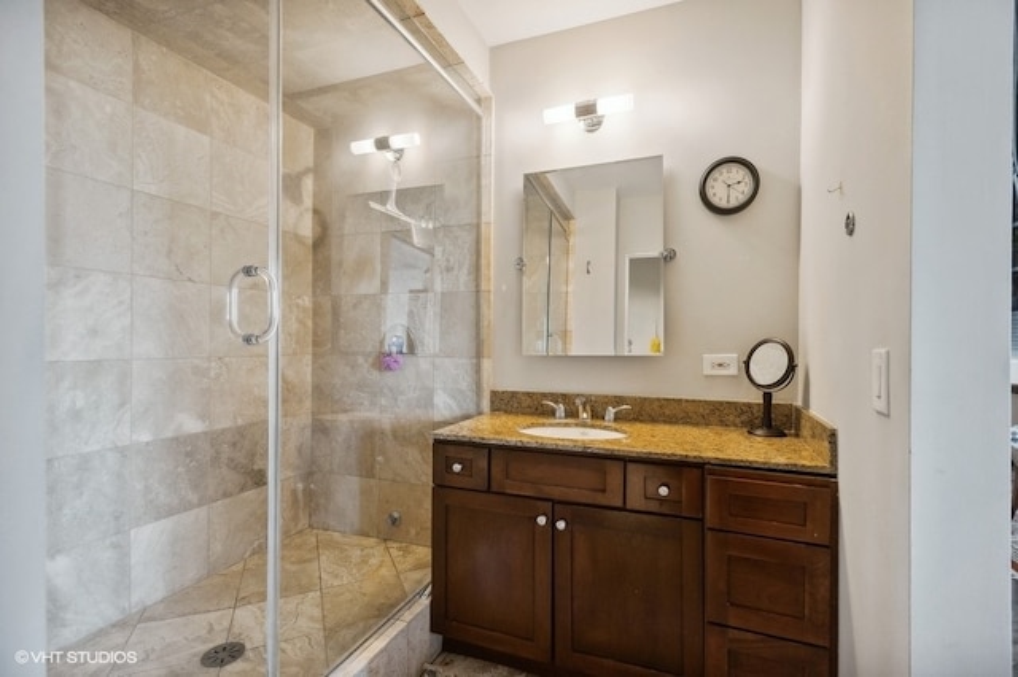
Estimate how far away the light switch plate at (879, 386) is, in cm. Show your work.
Edges: (880, 347), (881, 415)
Real size: about 13.3 cm
Size in the image = sqrt((881 - 880)^2 + (415 - 347)^2) = 68 px
Focal length: about 460 px
Distance = focal length * real size / size in the image = 460 * 13.3 / 68 = 90.0 cm
